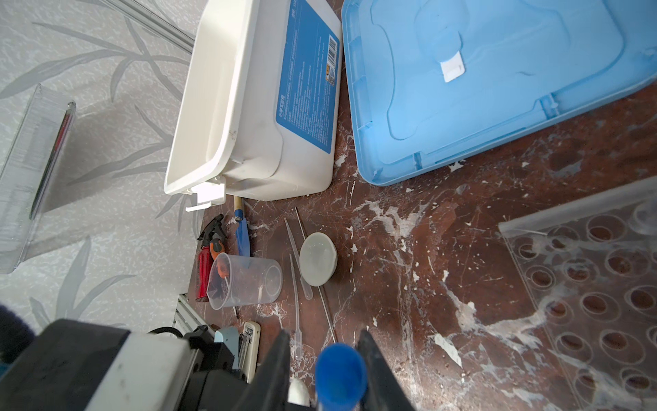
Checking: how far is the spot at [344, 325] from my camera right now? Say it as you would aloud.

two hundred eighty-seven millimetres

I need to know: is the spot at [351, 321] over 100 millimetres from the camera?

yes

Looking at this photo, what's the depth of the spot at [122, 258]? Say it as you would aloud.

six hundred forty-five millimetres

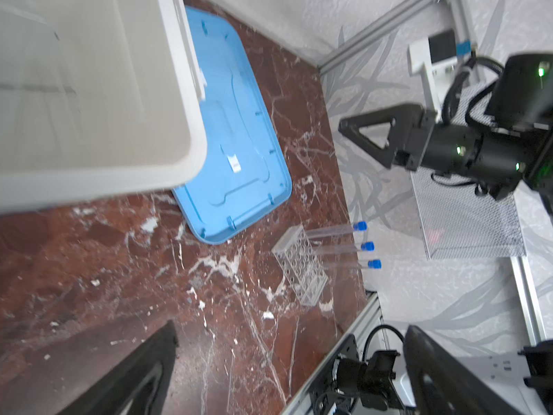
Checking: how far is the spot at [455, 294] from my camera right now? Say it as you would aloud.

six hundred nineteen millimetres

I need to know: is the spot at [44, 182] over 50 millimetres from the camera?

yes

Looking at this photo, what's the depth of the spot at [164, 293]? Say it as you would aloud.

three hundred three millimetres

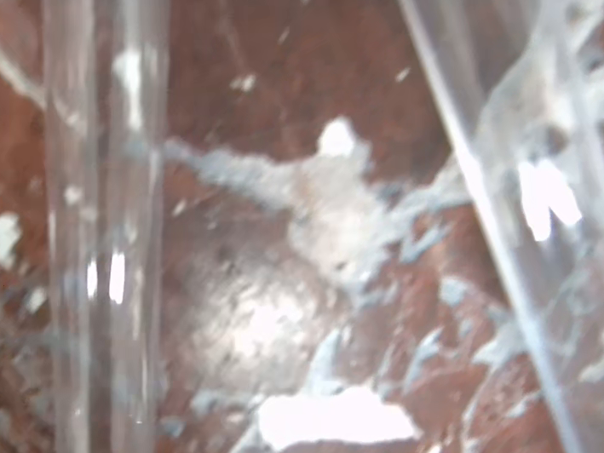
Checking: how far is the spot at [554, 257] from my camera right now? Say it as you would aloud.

one hundred eight millimetres

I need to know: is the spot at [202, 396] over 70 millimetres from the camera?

yes

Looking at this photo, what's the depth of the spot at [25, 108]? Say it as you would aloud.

seventy-one millimetres

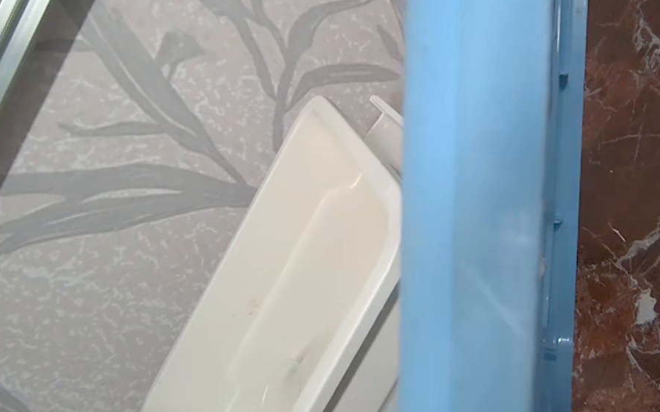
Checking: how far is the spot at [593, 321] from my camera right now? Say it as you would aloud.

three hundred nine millimetres

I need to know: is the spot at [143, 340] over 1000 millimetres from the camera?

no

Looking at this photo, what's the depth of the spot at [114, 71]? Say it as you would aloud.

five hundred sixty-seven millimetres

